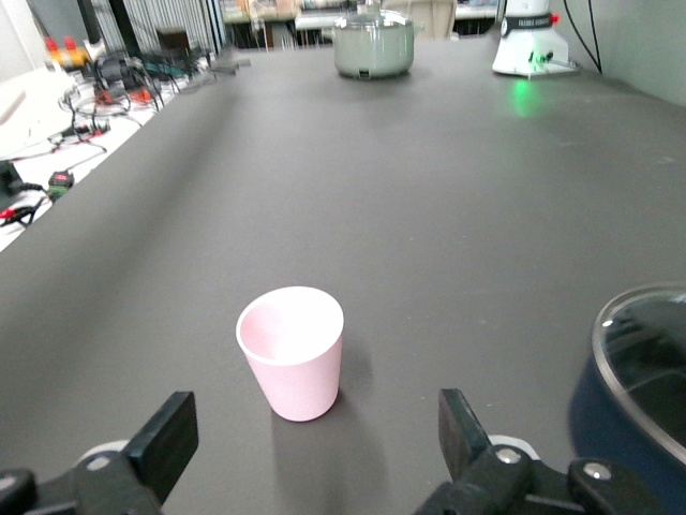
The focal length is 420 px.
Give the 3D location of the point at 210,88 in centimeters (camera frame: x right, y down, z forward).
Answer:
(-40.9, -52.1, 124.1)

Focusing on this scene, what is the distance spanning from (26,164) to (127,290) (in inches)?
22.35

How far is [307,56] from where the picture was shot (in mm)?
1584

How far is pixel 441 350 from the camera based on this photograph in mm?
369

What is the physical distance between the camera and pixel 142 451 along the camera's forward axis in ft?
0.38

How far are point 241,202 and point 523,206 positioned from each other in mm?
403

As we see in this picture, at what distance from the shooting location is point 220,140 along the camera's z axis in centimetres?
86.3

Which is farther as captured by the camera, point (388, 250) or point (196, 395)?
point (388, 250)

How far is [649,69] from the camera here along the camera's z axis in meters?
0.94

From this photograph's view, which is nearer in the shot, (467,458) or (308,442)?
(467,458)

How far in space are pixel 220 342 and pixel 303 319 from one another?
11.1cm

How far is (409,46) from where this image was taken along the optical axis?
1.21 metres

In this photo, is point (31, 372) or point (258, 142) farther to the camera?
point (258, 142)

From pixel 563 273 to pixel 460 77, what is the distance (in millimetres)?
901

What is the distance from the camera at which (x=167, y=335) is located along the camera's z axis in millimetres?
404

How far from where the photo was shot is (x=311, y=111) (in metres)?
0.99

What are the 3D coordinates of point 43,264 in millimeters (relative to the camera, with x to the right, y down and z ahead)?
(-382, 3, 518)
